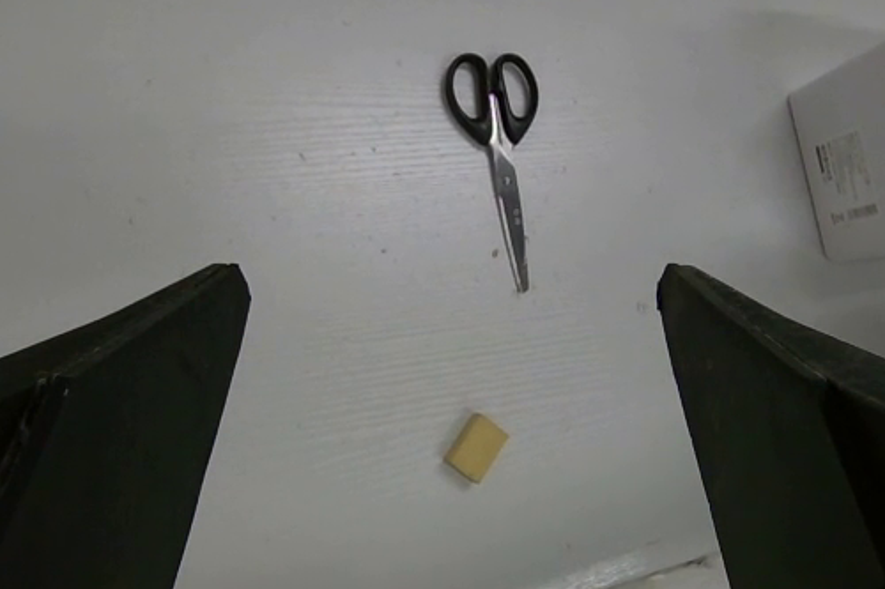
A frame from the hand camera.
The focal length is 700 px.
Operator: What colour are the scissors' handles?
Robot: Black
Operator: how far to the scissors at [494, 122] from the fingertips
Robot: approx 312 mm
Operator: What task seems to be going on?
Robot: Possibly picking up tabletop items
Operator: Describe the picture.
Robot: Two dark gripper fingers frame a pale tabletop holding scissors and a small block, with part of a white box at the right edge.
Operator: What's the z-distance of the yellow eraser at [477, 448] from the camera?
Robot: The depth is 389 mm.
